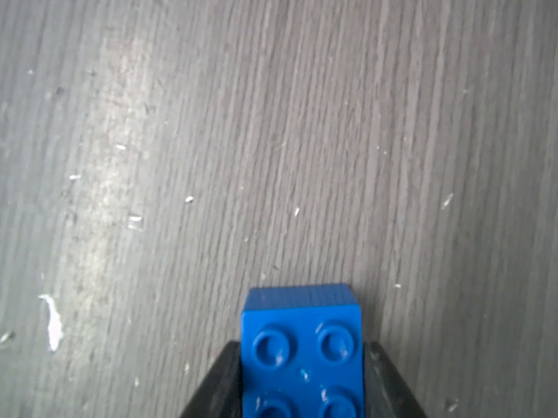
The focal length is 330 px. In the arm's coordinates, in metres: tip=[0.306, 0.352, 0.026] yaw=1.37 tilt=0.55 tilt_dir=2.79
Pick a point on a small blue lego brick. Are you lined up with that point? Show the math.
Small blue lego brick: pixel (303, 374)
Spot straight below the gripper: (315, 357)
Offset right in the image ~ -0.004 m
Offset up in the image ~ 0.000 m
Image right, in the arm's axes = (cos(yaw), sin(yaw)) = (cos(1.37), sin(1.37)) = (0.199, 0.980)
Image up, in the arm's axes = (-sin(yaw), cos(yaw)) = (-0.980, 0.199)
Move = offset right * image right + offset up * image up = -0.004 * (0.199, 0.980) + 0.000 * (-0.980, 0.199) = (-0.001, -0.004) m
Target = tip + move = (0.306, 0.352) + (-0.001, -0.004) = (0.305, 0.348) m
Distance to move = sqrt((-0.001)**2 + (-0.004)**2) = 0.004 m
Lined up (within 0.02 m)? 0.004 < 0.02, so yes
